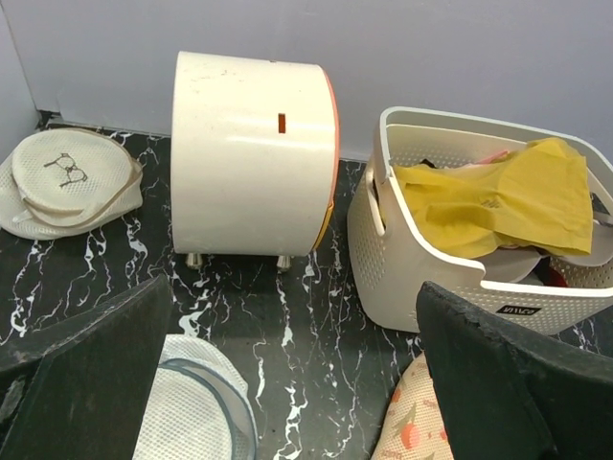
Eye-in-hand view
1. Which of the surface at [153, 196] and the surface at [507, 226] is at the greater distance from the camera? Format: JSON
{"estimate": "surface at [153, 196]"}
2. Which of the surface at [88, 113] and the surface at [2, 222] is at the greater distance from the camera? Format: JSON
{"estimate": "surface at [88, 113]"}
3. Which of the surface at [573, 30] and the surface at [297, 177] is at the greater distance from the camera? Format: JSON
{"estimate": "surface at [573, 30]"}
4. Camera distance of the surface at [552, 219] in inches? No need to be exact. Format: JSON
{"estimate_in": 21}
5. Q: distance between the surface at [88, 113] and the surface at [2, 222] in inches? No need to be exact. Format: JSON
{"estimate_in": 10}
